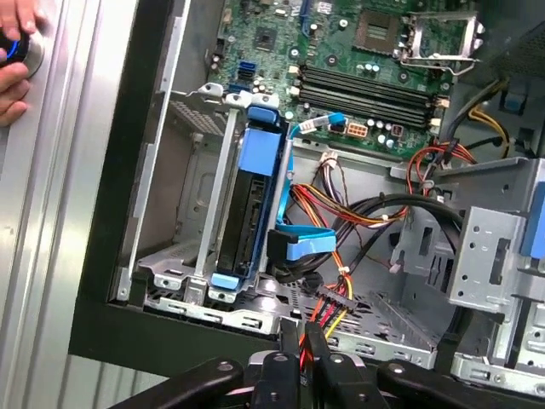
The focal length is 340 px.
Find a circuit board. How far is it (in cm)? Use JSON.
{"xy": [345, 40], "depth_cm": 34.6}
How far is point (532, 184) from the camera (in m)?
0.202
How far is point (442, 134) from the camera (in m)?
0.351
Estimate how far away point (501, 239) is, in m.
0.203
